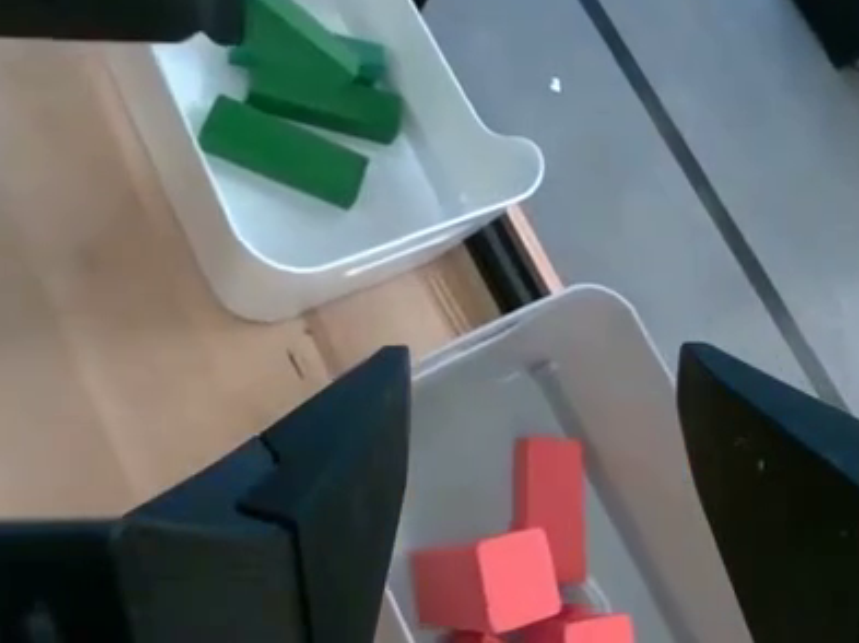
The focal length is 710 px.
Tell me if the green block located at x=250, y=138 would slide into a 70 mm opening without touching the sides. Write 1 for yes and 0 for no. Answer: 1
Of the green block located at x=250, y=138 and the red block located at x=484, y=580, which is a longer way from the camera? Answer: the green block
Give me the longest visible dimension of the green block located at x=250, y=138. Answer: ~76 mm
